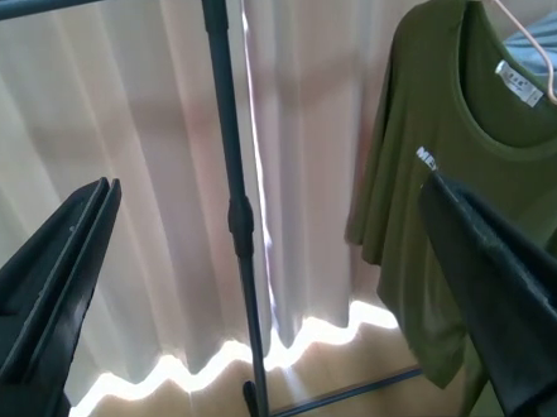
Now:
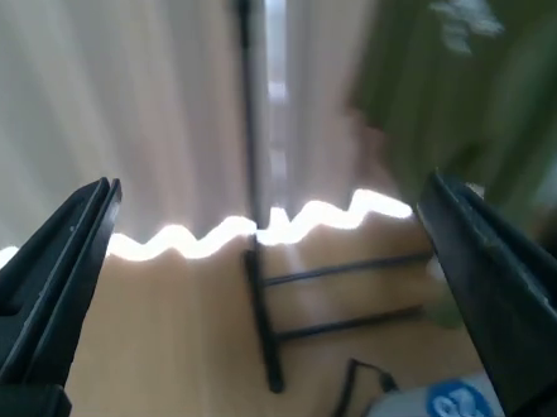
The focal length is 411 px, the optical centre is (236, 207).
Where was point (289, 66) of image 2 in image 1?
[279, 219]
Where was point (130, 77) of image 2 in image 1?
[126, 242]
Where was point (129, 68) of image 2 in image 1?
[125, 235]
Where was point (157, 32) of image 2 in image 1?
[152, 205]
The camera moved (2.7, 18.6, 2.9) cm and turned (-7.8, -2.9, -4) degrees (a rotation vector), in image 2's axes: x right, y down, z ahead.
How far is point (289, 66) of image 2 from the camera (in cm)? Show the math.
In image 1: (279, 219)
Lens distortion: small
Corrected for the turn = (279, 219) rotated by (7.8, 2.9, 4) degrees = (301, 167)
Shift in y = 167 - 66 = 101 px
Pixels from centre = 167 - 207 = -40 px
Depth = (focal length × move down - pixels from centre × move ahead) / shift = (411 × 18.6 - (-40) × 2.9) / 101 = (7644.6 - (-116)) / 101 = 7760.6 / 101 = 76.8 cm
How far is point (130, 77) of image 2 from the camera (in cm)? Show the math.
In image 1: (126, 242)
Lens distortion: small
Corrected for the turn = (126, 242) rotated by (7.8, 2.9, 4) degrees = (148, 179)
Shift in y = 179 - 77 = 102 px
Pixels from centre = 179 - 207 = -28 px
Depth = (focal length × move down - pixels from centre × move ahead) / shift = (411 × 18.6 - (-28) × 2.9) / 102 = (7644.6 - (-81.2)) / 102 = 7725.8 / 102 = 75.7 cm
